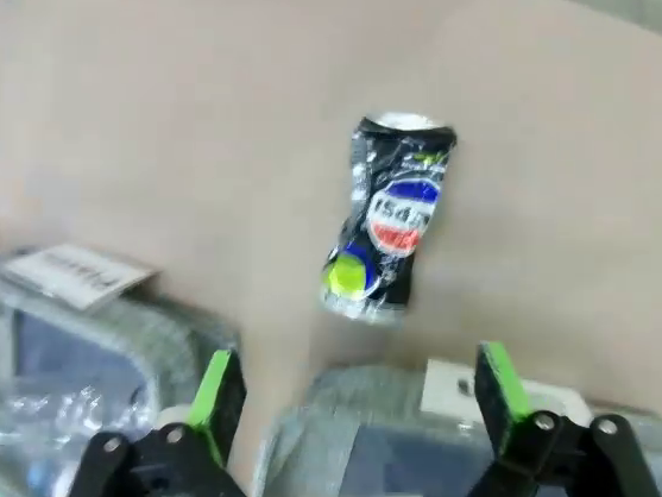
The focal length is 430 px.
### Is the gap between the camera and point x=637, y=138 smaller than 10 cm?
no

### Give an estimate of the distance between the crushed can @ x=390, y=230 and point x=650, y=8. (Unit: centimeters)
around 142.6 cm

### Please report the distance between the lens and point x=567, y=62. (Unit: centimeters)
around 27.5 cm

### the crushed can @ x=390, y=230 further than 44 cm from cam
no

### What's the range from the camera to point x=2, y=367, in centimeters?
around 35.6 cm

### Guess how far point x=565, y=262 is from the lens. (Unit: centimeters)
around 26.9 cm

